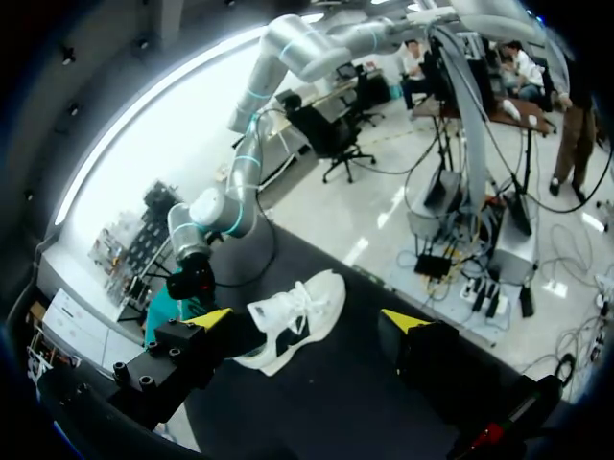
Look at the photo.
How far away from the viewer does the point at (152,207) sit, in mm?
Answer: Around 2103 millimetres.
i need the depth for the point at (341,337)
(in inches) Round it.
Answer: Around 14 inches.
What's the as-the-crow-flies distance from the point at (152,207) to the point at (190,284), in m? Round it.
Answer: Around 2.57 metres.
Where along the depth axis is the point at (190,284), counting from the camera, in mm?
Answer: Around 361 millimetres.
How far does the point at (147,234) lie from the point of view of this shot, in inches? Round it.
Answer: Around 85 inches.
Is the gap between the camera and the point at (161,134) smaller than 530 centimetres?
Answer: Yes.
